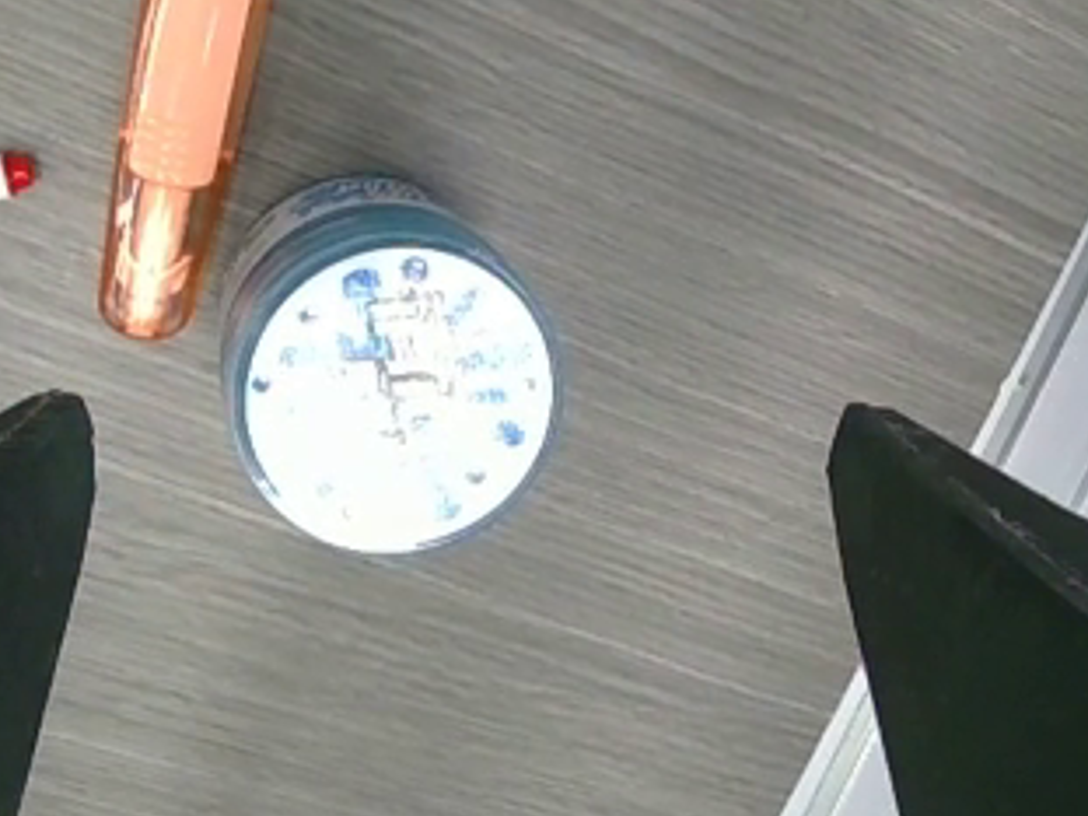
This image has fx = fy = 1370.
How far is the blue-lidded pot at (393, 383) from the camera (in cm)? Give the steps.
Actual size ≈ 6.2 cm
Opposite edges: (261, 487), (496, 252)
Apparent size = √((496 − 261)² + (487 − 252)²) = 332 px
Distance = focal length × actual size / apparent size = 1370 × 6.2 / 332 = 25.6 cm
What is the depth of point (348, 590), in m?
0.338
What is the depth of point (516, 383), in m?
0.261
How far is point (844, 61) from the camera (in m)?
0.333
